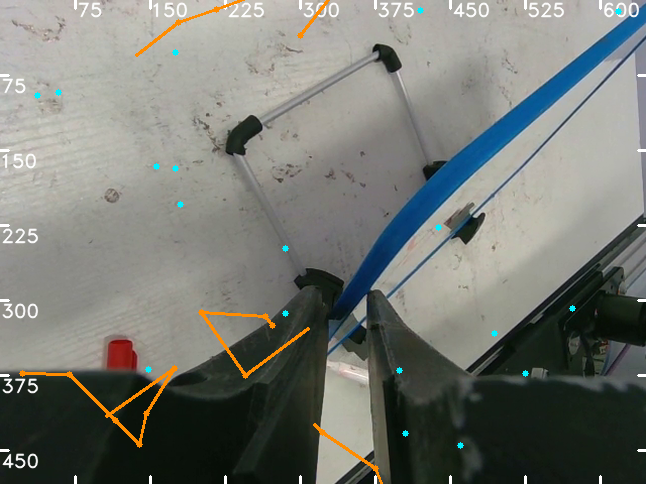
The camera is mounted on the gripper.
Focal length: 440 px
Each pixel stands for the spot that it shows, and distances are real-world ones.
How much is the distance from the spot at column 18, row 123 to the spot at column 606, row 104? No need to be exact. 0.65 m.
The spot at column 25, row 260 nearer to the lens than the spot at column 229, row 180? Yes.
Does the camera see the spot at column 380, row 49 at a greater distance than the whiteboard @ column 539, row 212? No.
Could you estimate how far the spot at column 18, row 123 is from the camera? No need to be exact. 0.20 m.
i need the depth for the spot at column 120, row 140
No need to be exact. 0.23 m.
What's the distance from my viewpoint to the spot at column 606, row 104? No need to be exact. 0.56 m.
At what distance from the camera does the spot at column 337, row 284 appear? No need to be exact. 0.30 m.
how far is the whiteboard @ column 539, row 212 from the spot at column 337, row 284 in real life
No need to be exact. 0.30 m.
